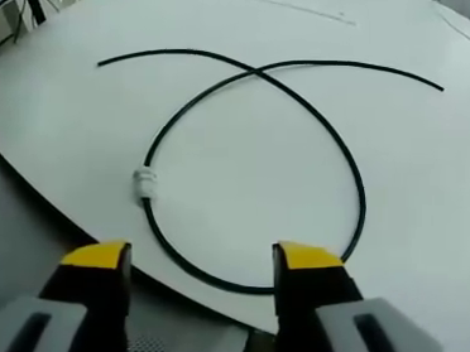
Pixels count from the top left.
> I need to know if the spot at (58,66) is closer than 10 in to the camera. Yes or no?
No.
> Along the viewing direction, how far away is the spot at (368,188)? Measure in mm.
Depth: 263 mm.
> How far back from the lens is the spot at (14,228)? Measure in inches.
Roughly 8.6 in from the viewpoint.
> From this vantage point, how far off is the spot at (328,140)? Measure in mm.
Roughly 295 mm from the viewpoint.
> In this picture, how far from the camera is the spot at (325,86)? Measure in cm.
Around 34.6 cm.
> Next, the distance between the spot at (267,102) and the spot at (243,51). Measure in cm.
Estimated: 12.4 cm.
